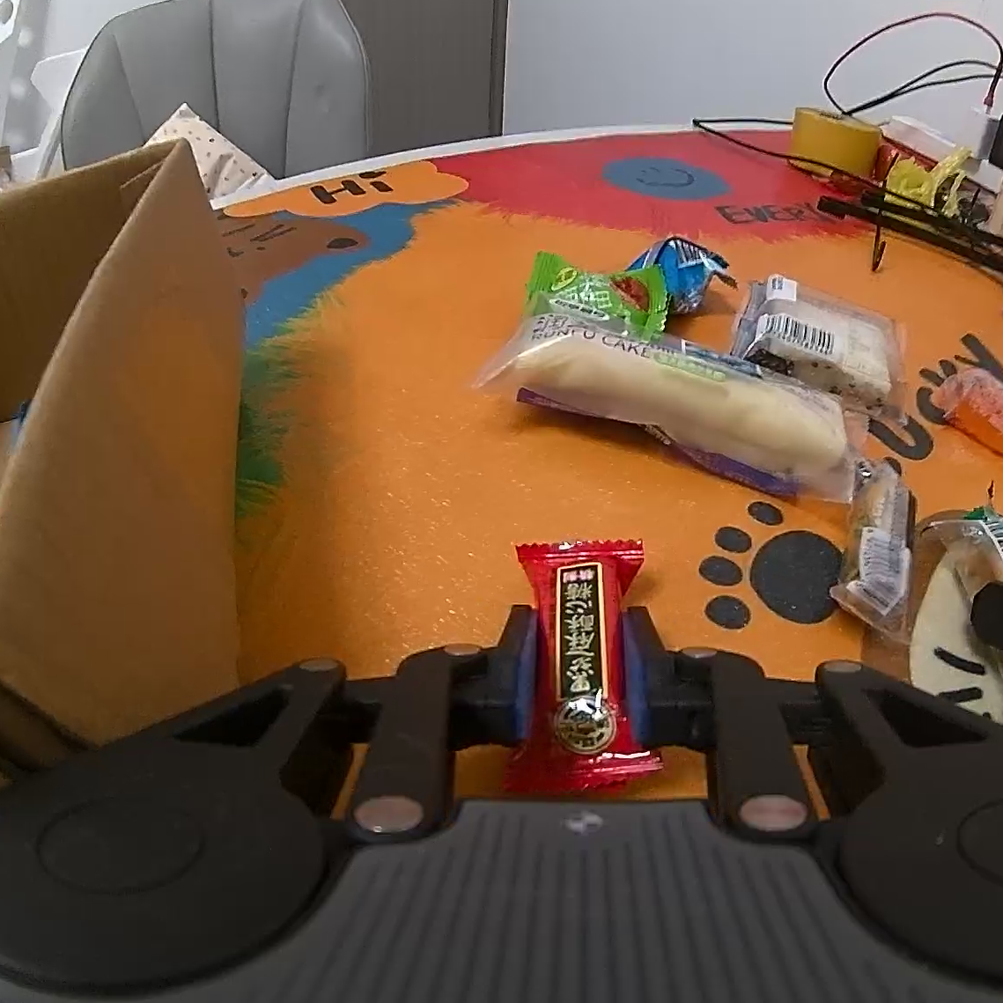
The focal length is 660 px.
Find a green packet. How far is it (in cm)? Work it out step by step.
Pixel: (634, 297)
Opposite edges: (527, 285), (666, 304)
Span in pixels = √((666 - 527)² + (304 - 285)²) = 140 px
Physical span ≈ 5.9 cm
Distance from the camera = focal length · physical span / span in pixels = 660 · 5.9 / 140 = 27.8 cm
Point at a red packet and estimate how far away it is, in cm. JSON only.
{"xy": [580, 741], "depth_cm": 12.3}
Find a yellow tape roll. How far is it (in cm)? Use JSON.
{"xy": [840, 142], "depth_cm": 47.3}
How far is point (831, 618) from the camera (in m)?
0.18
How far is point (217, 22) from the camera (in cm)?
70.0
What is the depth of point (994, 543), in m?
0.17
